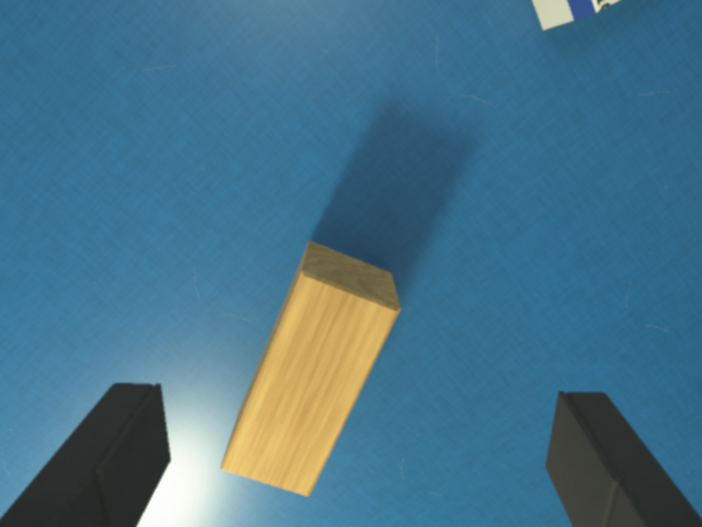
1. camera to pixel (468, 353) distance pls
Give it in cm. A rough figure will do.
27
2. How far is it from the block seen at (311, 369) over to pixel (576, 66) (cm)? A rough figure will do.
18
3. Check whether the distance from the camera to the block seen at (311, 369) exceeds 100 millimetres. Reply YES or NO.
YES
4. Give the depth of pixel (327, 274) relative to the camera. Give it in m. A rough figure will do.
0.22
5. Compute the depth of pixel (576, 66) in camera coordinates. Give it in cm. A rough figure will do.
23
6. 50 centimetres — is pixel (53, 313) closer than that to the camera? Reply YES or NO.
YES
